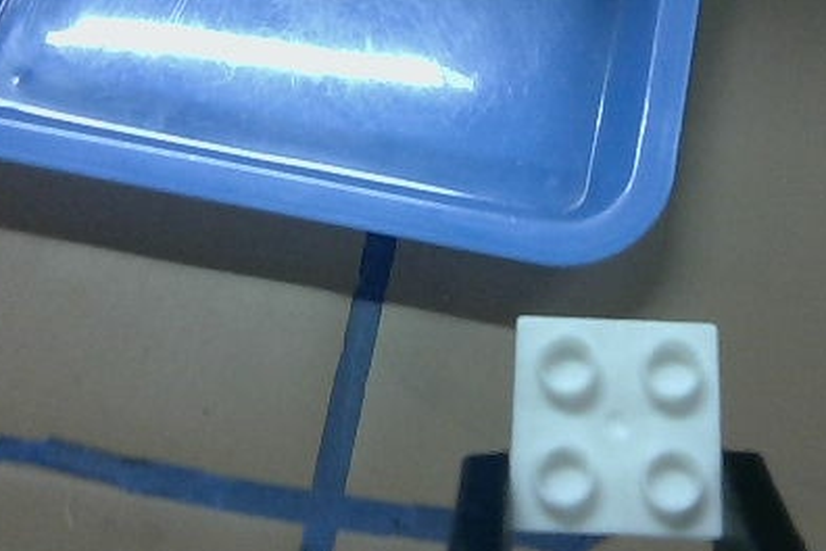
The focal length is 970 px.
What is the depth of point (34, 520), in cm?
27.4
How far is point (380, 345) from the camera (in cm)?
29.5
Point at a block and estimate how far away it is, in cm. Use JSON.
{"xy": [616, 399], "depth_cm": 14.9}
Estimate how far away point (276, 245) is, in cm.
30.4
